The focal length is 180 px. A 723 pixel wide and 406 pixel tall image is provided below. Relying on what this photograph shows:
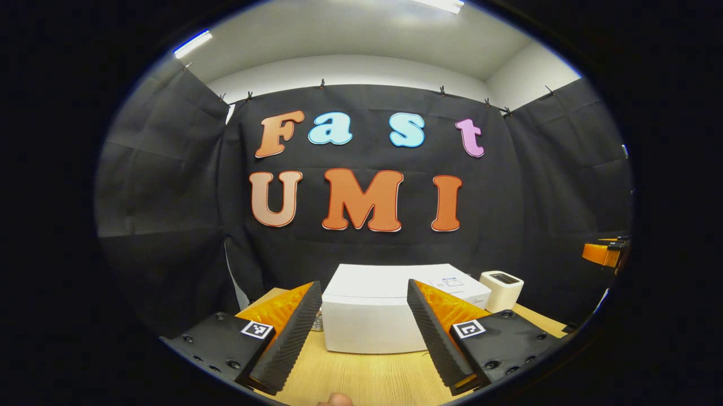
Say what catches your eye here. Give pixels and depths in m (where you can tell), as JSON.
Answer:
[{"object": "wooden table", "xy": [366, 378]}, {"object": "toaster", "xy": [501, 288], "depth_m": 0.442}, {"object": "white microwave oven", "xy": [372, 321], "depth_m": 0.325}]

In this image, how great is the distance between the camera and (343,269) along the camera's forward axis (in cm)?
53.4

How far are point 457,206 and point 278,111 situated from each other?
121.9cm

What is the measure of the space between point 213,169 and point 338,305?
1119mm

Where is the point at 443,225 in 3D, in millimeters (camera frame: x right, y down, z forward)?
(413, 106, 824)

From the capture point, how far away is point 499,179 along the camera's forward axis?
2.702ft

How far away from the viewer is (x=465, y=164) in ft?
2.756

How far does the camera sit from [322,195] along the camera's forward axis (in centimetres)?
84.2

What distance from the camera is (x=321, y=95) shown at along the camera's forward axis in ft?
2.980

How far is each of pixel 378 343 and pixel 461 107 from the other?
4.543 ft

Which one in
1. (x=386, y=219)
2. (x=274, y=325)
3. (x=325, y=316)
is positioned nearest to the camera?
(x=274, y=325)

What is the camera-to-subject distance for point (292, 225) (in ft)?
2.783

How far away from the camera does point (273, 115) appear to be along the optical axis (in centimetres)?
89.9

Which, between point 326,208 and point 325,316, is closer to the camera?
point 325,316

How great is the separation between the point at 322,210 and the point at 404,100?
86.2 cm

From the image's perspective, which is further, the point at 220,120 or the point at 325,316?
the point at 220,120

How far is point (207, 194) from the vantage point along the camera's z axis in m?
0.768

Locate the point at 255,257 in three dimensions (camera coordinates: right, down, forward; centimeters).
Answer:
(-65.3, 36.2, 95.4)
